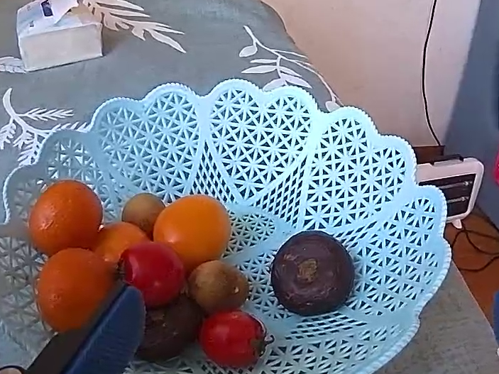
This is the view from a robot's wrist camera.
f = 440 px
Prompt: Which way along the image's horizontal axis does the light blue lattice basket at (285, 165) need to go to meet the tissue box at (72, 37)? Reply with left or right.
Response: Left

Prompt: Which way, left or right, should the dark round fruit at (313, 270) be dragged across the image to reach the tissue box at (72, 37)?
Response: Left

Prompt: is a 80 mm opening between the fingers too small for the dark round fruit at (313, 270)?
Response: No

